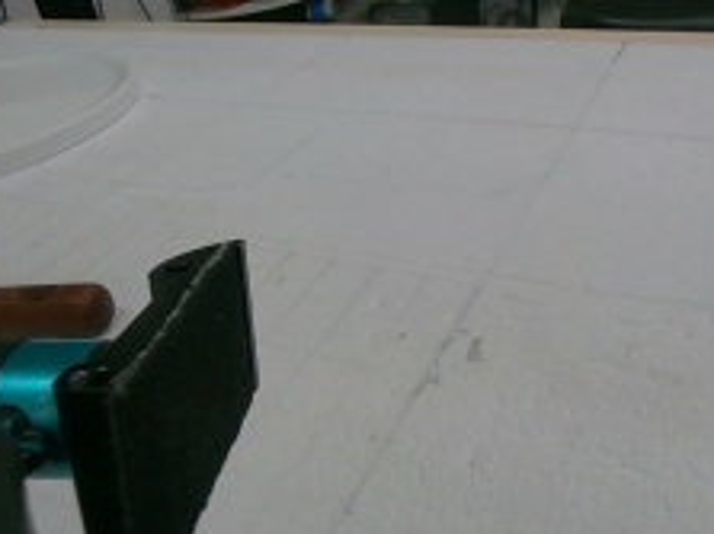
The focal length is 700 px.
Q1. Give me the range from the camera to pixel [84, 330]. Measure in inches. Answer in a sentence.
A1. Pixel [84, 330] has a depth from the camera of 10 in.

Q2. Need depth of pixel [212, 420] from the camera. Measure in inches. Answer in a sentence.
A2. Pixel [212, 420] lies at roughly 4 in from the camera.

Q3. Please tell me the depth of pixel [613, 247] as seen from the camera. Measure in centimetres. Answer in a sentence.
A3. In camera coordinates, pixel [613, 247] has a depth of 25 cm.

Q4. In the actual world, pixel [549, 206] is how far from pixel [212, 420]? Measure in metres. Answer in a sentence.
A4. Pixel [212, 420] lies at a distance from pixel [549, 206] of about 0.21 m.

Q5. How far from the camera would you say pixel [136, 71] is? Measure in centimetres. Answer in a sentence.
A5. From where the picture was taken, pixel [136, 71] is about 48 cm away.

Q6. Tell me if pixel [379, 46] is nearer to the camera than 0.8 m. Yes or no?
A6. Yes.

